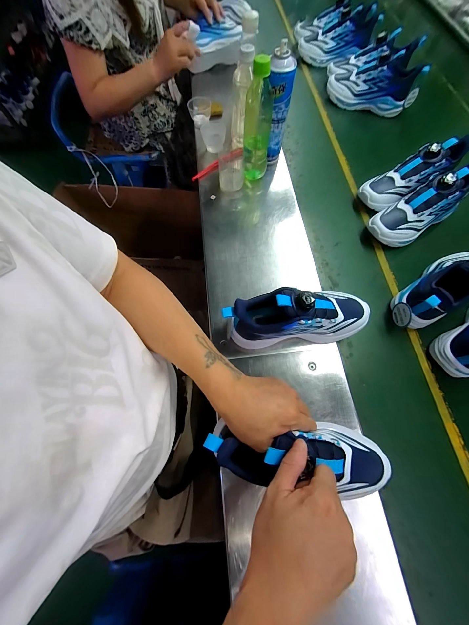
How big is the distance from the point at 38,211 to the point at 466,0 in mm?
1695

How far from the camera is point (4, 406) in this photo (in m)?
0.150

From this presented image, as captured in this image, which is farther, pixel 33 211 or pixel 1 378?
pixel 33 211

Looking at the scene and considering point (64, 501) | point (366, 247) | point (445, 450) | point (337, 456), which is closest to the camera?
point (64, 501)

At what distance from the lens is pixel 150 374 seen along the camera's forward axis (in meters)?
0.305

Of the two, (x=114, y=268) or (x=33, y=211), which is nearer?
(x=33, y=211)

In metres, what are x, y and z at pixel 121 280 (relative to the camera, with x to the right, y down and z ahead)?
(-0.148, -0.042, 0.296)

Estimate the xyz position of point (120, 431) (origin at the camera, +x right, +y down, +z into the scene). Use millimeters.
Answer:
(-126, 131, 249)

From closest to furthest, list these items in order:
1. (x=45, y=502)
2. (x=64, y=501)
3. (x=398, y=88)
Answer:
(x=45, y=502), (x=64, y=501), (x=398, y=88)

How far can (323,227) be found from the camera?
55.7cm

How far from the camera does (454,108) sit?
0.692 m

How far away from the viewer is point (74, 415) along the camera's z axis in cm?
21.2

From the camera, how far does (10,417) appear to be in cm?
15.3

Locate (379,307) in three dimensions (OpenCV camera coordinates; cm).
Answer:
(30.7, -1.0, 47.6)

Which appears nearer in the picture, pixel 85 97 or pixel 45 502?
pixel 45 502

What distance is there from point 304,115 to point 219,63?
0.330 meters

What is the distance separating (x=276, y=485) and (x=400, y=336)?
0.393m

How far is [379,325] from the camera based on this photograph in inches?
18.24

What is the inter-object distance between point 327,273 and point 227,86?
2.360ft

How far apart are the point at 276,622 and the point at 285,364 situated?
0.282 m

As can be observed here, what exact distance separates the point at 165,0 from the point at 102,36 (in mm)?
374

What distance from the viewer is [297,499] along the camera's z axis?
0.699ft

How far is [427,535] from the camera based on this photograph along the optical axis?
1.151 feet
